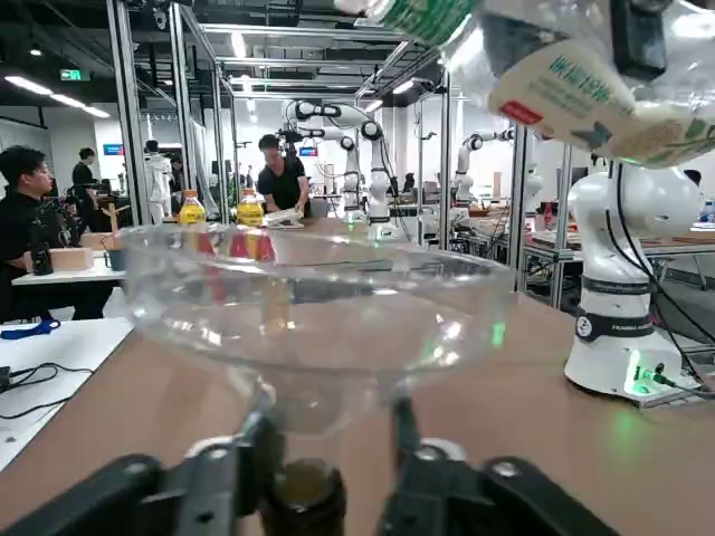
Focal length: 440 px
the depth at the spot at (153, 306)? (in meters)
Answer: Somewhere near 0.125 meters.
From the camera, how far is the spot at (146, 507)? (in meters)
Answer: Its depth is about 0.097 meters.
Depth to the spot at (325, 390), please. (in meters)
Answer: Around 0.122 meters.
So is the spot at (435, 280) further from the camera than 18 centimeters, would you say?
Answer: No
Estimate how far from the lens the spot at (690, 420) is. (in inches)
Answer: The spot at (690, 420) sits about 27.3 inches away.
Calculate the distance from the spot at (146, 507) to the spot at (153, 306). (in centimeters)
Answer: Somewhere around 5.3 centimeters.
